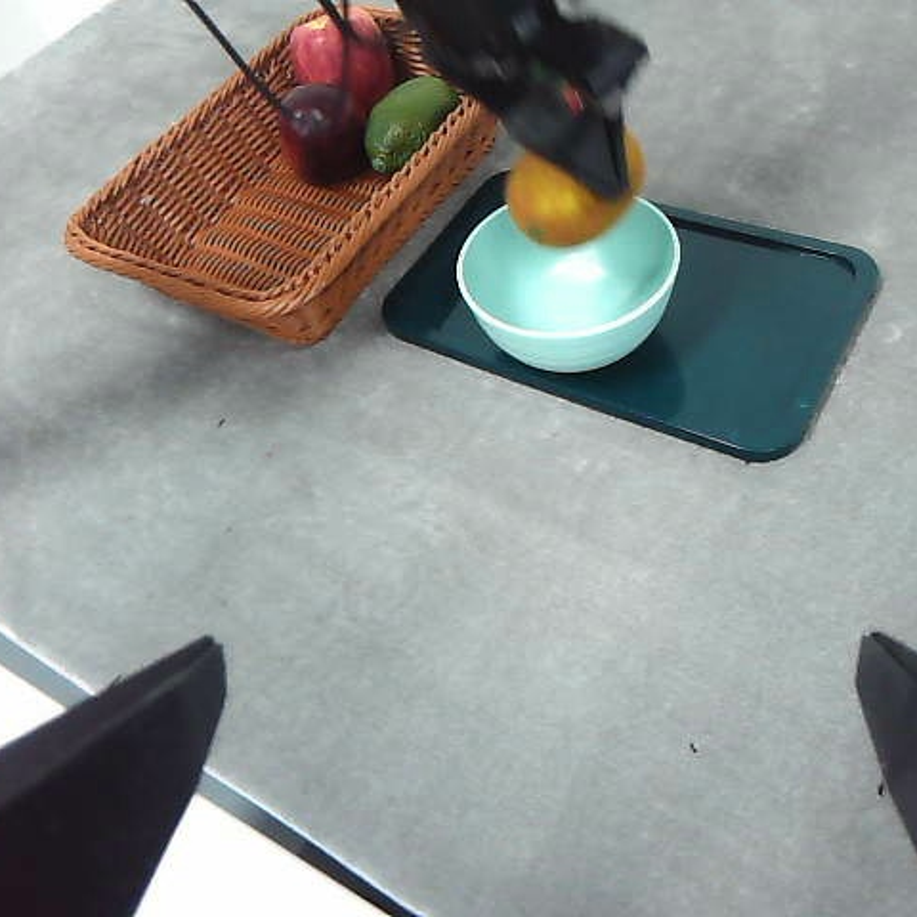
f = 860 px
axial distance tip to the bowl at (x=566, y=310) ... 39.0 cm
sideways alignment to the bowl at (x=566, y=310) ... right by 1.5 cm
